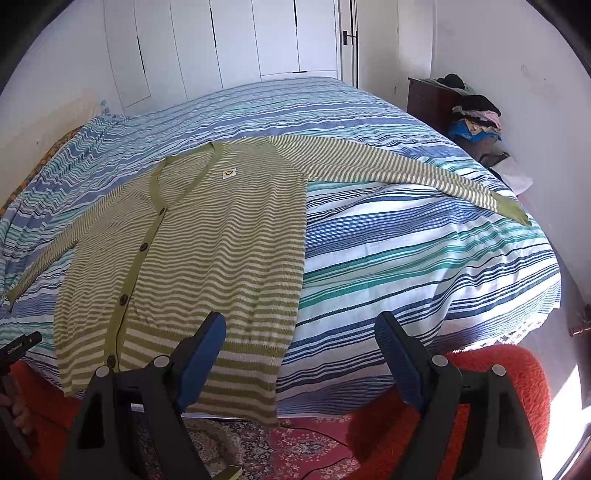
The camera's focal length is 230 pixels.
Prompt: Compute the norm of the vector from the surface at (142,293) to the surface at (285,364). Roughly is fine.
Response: approximately 7in

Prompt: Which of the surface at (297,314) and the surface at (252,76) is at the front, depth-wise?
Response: the surface at (297,314)

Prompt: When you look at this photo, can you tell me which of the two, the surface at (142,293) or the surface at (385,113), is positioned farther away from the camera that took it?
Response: the surface at (385,113)

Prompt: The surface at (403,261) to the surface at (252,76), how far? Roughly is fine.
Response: approximately 94in

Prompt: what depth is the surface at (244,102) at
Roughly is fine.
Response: approximately 32in

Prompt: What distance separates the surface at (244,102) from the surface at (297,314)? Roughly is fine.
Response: approximately 38in

